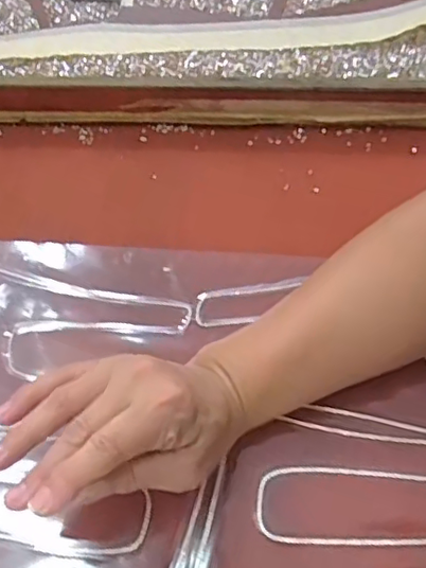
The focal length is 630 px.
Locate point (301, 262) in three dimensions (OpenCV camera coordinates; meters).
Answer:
(0.059, -0.016, 0.445)

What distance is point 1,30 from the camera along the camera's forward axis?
0.558 metres

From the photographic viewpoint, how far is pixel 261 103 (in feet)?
1.604

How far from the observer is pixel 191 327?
42.2 centimetres

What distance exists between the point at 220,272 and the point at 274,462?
0.128 meters

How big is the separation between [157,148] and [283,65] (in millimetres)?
128

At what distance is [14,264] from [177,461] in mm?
194

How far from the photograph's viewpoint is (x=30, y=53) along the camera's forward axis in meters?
0.529

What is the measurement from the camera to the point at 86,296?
1.399 feet

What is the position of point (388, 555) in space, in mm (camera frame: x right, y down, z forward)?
(90, 141, 361)

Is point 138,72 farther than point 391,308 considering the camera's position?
Yes

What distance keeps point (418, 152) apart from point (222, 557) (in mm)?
324

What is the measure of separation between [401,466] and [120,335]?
0.183m

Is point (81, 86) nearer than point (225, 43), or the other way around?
point (81, 86)

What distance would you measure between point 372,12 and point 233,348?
0.356m

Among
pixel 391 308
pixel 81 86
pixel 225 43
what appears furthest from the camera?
pixel 225 43

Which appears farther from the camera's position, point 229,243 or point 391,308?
point 229,243

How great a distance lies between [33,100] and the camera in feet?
1.629

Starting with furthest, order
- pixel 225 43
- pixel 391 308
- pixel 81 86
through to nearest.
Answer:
pixel 225 43 → pixel 81 86 → pixel 391 308

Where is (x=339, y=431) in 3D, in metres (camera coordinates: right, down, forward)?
(0.072, 0.085, 0.392)

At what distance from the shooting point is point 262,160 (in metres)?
0.497

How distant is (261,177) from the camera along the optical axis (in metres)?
0.491

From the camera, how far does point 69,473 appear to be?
0.293 metres
